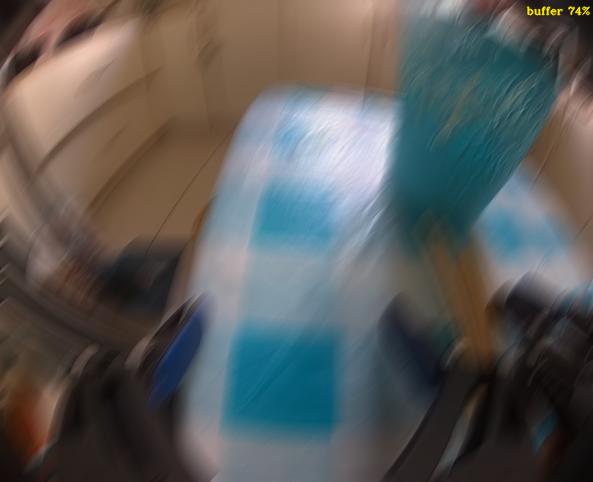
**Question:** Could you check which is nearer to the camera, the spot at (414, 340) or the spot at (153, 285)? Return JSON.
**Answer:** {"result": "spot at (414, 340)"}

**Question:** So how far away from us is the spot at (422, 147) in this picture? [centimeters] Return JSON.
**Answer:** {"result_cm": 12.8}

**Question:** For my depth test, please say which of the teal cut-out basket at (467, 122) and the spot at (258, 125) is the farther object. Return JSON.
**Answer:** {"result": "spot at (258, 125)"}

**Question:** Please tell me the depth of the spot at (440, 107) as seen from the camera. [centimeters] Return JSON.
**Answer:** {"result_cm": 9.8}

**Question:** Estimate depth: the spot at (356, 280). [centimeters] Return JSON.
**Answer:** {"result_cm": 13.5}

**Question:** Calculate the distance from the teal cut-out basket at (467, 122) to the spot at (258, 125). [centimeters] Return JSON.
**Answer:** {"result_cm": 22.4}

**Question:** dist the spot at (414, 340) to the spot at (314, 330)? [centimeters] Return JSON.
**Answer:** {"result_cm": 5.5}

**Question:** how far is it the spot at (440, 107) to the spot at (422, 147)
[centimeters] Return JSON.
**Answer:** {"result_cm": 3.4}

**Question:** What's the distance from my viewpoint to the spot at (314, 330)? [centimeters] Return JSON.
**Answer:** {"result_cm": 11.6}

